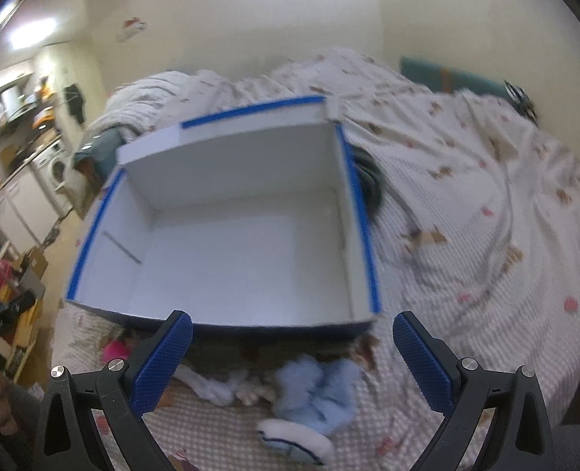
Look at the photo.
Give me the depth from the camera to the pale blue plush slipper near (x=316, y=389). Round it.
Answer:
0.16 metres
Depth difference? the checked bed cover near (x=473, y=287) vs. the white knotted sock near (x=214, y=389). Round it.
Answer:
0.04 metres
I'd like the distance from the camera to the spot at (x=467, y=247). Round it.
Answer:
0.28 metres
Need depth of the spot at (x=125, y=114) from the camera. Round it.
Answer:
0.60 metres
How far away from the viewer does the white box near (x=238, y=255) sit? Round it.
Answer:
0.33 metres
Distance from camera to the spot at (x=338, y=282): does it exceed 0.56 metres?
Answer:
nope
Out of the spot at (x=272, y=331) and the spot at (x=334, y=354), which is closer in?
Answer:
the spot at (x=272, y=331)
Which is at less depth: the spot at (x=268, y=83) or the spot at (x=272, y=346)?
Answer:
the spot at (x=272, y=346)
